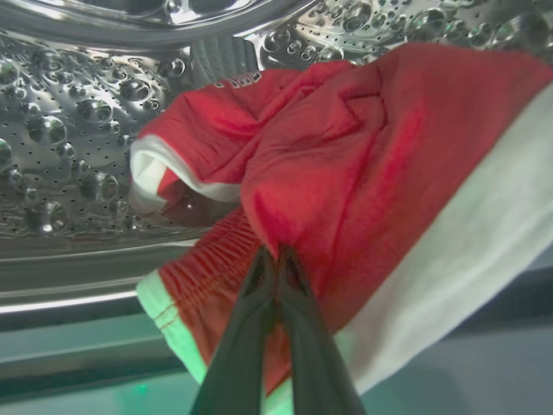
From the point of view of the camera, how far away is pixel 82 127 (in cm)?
19.9

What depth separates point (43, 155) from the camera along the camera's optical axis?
18.3 cm

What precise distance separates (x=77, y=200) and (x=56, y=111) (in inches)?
2.82

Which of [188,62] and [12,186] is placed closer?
[12,186]

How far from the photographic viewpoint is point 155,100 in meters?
0.22

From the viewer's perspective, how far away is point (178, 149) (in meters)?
0.12

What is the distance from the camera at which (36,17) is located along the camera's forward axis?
19.9cm

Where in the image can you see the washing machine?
(20,144)

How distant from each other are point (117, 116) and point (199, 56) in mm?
84

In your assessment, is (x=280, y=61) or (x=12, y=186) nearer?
(x=12, y=186)

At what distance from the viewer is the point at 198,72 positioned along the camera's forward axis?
233 millimetres

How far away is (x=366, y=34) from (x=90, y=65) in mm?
218

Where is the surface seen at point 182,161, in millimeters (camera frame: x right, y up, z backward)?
(-41, 20, -122)

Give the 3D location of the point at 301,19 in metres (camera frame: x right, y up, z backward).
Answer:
(0.021, 0.158, -0.233)

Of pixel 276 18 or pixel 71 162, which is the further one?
pixel 276 18

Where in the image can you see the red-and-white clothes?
(365, 150)

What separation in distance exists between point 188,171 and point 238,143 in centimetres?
2.6

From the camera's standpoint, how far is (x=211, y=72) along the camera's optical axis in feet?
0.77

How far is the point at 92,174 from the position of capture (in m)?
0.19
